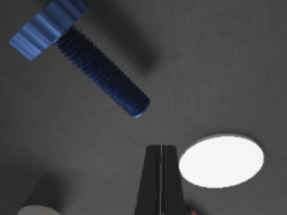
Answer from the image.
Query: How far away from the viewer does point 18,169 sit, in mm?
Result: roughly 282 mm
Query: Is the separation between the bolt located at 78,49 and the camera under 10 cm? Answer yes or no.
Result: no
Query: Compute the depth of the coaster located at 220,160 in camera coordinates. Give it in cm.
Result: roughly 24.3 cm
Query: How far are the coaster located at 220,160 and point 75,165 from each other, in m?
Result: roughly 0.164 m
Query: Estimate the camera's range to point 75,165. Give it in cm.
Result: roughly 27.2 cm
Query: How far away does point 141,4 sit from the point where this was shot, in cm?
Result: roughly 14.5 cm
